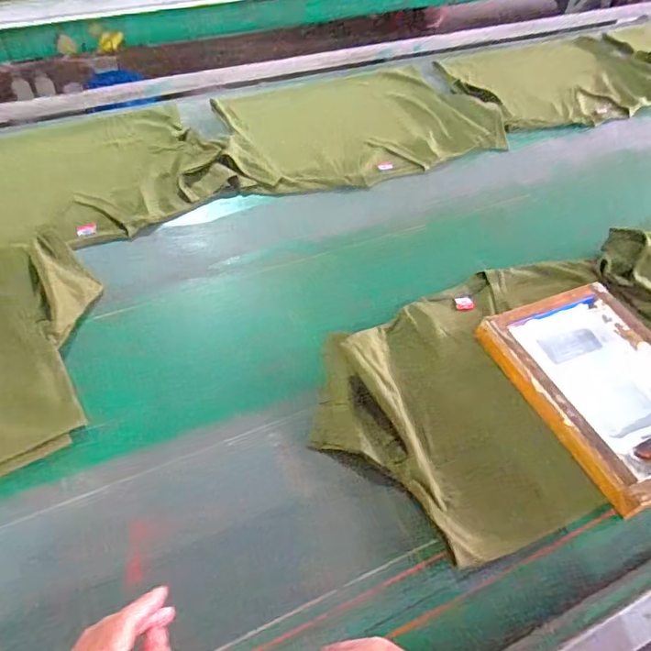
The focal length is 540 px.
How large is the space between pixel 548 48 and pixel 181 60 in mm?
1584

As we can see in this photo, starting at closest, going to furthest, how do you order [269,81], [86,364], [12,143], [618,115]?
[86,364] → [12,143] → [618,115] → [269,81]

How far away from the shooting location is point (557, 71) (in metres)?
1.387

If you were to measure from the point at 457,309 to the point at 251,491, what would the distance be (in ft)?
1.375

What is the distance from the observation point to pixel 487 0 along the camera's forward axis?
85.80 inches

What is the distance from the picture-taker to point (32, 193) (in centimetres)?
98.3

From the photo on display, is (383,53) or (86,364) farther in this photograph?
(383,53)

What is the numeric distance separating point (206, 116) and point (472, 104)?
0.594m

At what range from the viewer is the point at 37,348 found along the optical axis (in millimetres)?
723

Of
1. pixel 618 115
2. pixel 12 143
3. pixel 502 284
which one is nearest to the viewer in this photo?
pixel 502 284

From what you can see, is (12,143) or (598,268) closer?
(598,268)

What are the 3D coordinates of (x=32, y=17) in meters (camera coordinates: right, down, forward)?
(-0.831, -0.873, 1.528)

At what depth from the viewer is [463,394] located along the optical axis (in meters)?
0.734

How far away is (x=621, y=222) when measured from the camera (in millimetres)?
1274

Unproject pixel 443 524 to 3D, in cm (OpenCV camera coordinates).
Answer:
(13.6, 22.9, 62.2)

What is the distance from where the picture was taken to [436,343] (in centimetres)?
78.4

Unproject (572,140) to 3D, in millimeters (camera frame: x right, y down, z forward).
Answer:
(552, -413, 1203)

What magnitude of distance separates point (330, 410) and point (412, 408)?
0.116m

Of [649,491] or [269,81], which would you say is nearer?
[649,491]

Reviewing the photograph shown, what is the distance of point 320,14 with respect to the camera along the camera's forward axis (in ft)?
7.190

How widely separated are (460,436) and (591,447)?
0.518 feet

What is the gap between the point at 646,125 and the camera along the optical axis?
4.212 ft

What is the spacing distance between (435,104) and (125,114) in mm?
683
